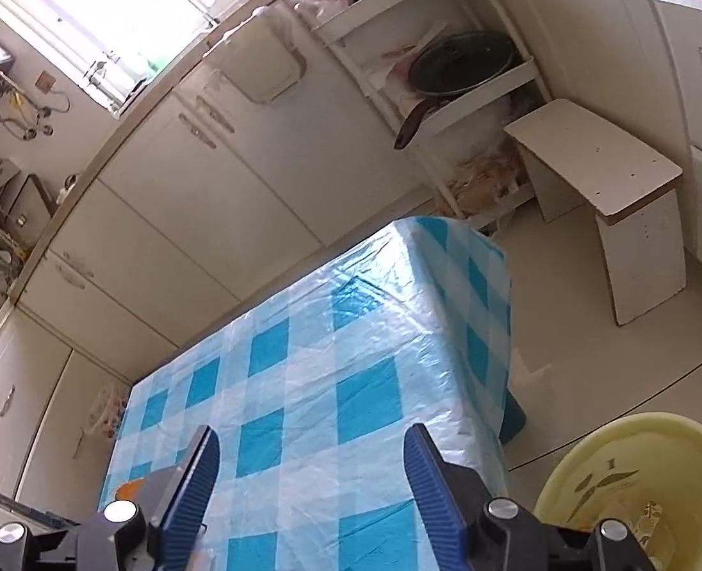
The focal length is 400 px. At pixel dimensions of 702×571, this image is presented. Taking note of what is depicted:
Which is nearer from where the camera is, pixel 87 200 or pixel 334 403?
pixel 334 403

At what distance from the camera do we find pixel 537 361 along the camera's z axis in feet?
2.134

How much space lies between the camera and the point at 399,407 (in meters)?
0.251

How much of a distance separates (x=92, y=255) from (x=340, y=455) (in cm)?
124.4

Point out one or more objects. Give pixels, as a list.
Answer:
- pale yellow plastic bin (697, 484)

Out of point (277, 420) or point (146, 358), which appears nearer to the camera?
point (277, 420)

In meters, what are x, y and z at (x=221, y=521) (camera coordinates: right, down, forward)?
(-0.104, 0.193, 0.269)

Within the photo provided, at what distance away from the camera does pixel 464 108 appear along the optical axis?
730 mm

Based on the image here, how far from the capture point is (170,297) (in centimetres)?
127.4

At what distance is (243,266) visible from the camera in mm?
1231

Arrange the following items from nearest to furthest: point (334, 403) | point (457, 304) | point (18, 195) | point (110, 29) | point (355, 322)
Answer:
point (334, 403) < point (355, 322) < point (457, 304) < point (110, 29) < point (18, 195)

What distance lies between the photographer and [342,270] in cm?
39.8

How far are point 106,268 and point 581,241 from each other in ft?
4.566

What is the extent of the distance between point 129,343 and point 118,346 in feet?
0.189

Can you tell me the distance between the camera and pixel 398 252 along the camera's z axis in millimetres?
362

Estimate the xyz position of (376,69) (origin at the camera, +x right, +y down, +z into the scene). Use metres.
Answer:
(0.071, -0.511, 0.829)

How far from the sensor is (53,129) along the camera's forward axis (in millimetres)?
1265

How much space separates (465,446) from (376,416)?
71mm
